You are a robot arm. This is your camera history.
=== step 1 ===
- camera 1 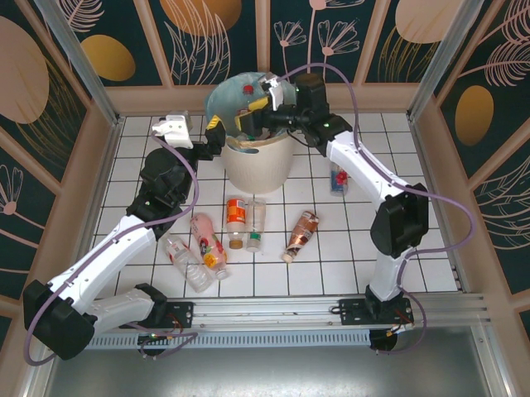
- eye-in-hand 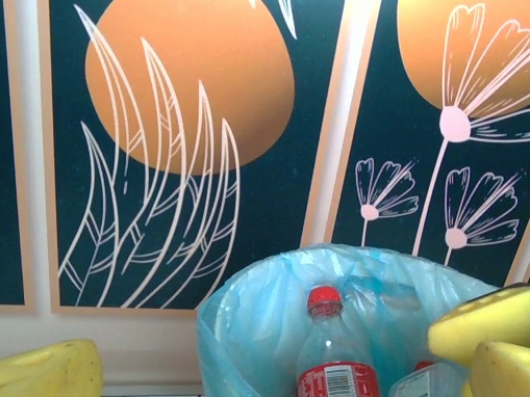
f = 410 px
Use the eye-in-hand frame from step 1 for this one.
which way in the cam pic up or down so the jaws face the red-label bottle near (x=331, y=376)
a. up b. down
b

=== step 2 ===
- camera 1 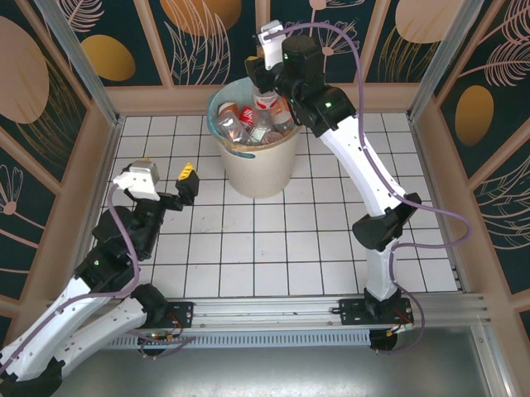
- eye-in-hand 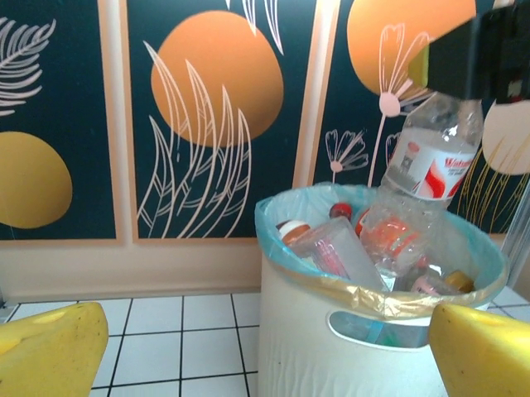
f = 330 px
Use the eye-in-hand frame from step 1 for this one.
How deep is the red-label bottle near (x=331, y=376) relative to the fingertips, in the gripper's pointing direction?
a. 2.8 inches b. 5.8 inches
b

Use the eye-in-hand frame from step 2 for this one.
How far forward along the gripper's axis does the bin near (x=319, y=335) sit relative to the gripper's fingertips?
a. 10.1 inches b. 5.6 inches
b

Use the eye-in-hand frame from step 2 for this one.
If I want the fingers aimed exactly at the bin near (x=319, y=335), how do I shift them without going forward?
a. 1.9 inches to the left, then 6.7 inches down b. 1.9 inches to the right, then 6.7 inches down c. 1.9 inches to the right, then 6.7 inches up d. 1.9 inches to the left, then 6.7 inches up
b

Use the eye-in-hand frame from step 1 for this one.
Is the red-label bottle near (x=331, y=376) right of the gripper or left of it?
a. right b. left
a

